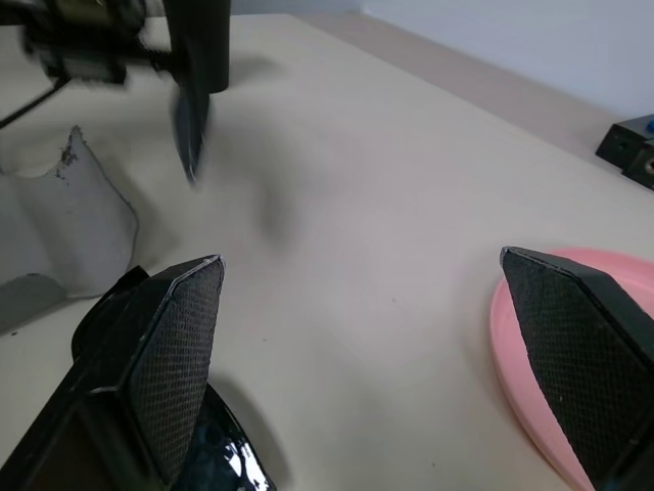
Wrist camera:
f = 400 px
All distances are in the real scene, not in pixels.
How far apart, point to point, are the spot at x=618, y=289 and the spot at x=99, y=238? Tell me briefly.
Answer: ~28.3 centimetres
Say whether the spot at x=618, y=289 sits closer to the lens than the spot at x=405, y=466 does.
Answer: yep
Ranking the spot at x=269, y=467 and the spot at x=617, y=172 by distance from the camera, which comes out farther? Tell me briefly.
Answer: The spot at x=617, y=172, it's more distant.
How far away does the spot at x=99, y=238 sit from the point where this was shot? Tell me briefly.
Answer: Looks like 26.8 centimetres.
Quick check: how far is the spot at x=269, y=467 from the spot at x=617, y=172? Tell me briefly.
Answer: Around 46.8 centimetres.
Is the spot at x=50, y=212 farther from the camera than the spot at x=216, y=445, or is it the other way around? Tell me briefly.
Answer: The spot at x=50, y=212 is the farther one.
Please determine how far apart the spot at x=50, y=212 and the spot at x=405, y=466 are. Tell me briefly.
Answer: Estimated: 28.0 centimetres.
